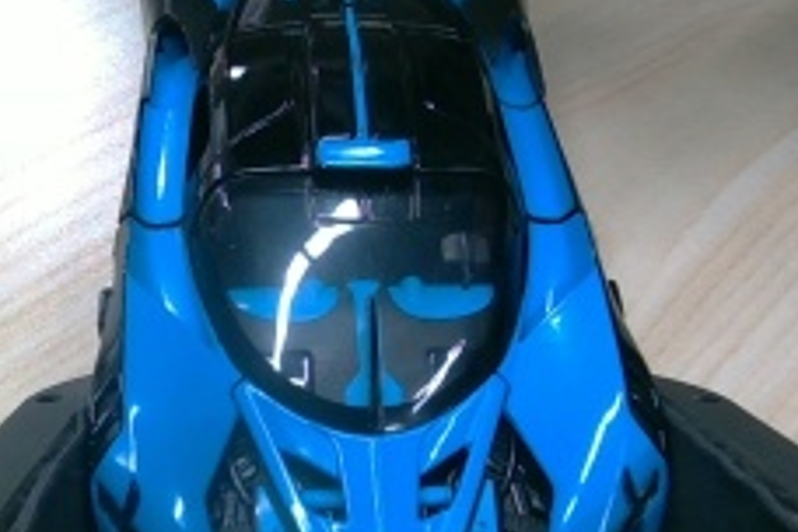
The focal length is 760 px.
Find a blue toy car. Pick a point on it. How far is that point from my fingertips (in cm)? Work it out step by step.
Where the fingertips would meet: pixel (363, 422), depth: about 11.2 cm
Blue toy car: pixel (379, 425), depth: about 7.7 cm
Ahead = object depth - fingertip depth = 7.7 - 11.2 = -3.5 cm
Right of the fingertips: about -0.2 cm
Down from the fingertips: about -0.2 cm
Distance = sqrt(ahead^2 + right^2 + down^2) = sqrt((-3.5)^2 + (-0.2)^2 + (-0.2)^2) = 3.5 cm
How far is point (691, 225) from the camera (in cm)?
13.2
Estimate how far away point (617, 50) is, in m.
0.156
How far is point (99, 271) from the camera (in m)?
0.127
